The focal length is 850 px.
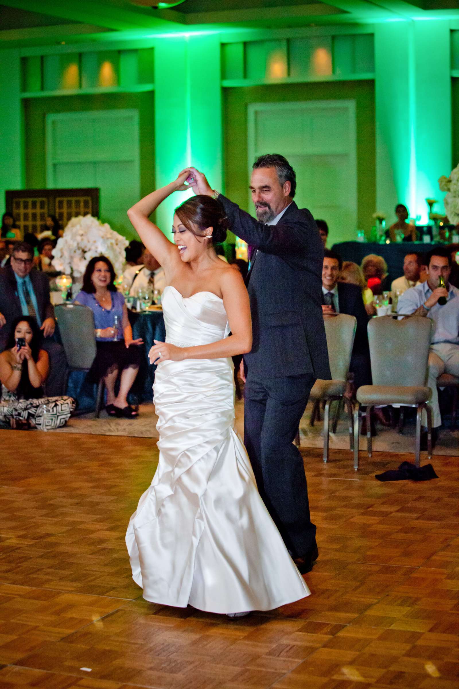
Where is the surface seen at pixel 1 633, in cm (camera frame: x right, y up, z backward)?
(-76, -96, -284)

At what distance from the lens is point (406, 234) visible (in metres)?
12.0

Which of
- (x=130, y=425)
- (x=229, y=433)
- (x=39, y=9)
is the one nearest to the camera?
(x=229, y=433)

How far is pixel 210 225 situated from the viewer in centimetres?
299

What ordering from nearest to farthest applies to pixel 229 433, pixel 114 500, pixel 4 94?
pixel 229 433, pixel 114 500, pixel 4 94

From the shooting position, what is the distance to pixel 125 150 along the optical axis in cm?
1591

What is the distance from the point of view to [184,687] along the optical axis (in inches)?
95.5

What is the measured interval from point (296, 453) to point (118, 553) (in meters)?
0.95

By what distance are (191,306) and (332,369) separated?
2719mm

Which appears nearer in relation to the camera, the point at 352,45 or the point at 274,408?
the point at 274,408

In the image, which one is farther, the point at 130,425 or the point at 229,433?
the point at 130,425

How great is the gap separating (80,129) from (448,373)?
1182cm

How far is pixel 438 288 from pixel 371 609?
11.0 feet

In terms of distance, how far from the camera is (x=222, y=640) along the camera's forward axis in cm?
275

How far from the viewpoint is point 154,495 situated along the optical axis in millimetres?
3064

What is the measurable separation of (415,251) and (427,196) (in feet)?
12.2

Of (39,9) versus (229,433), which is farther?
(39,9)

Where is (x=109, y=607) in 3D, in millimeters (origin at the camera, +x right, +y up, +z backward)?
(-431, -940, -3055)

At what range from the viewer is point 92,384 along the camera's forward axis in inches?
287

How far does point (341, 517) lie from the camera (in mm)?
4152

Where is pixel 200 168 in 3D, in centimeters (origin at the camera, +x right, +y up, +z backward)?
(-53, 316, -1536)

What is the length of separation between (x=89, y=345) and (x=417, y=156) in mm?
8959

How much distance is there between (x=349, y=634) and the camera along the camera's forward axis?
2.79 m
